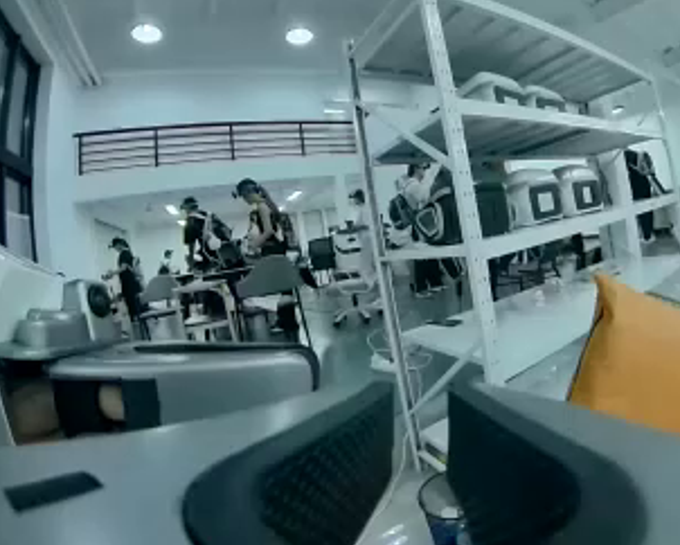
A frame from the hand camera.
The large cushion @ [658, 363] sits 1.4 feet from the camera.
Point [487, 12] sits 2.9 feet from the camera.
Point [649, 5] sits 5.8 feet from the camera.
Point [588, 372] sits 1.6 feet from the camera.
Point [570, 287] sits 5.1 feet from the camera.
